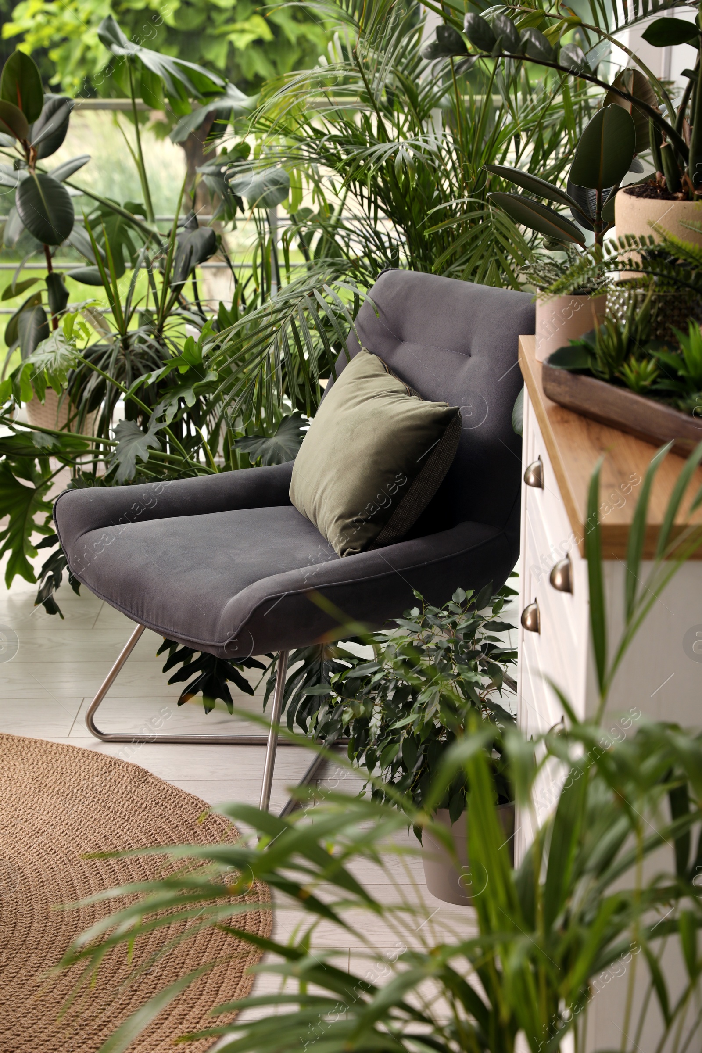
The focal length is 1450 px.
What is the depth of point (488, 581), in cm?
252.6
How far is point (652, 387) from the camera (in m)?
1.776
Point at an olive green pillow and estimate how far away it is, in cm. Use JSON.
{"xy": [373, 457], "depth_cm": 249.1}
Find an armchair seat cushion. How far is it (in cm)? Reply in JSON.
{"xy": [252, 567], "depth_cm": 250.1}
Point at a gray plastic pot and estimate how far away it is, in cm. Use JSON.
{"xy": [445, 866], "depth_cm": 232.1}
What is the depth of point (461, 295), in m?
2.667
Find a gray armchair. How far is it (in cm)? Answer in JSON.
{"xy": [277, 553], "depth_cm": 258.1}
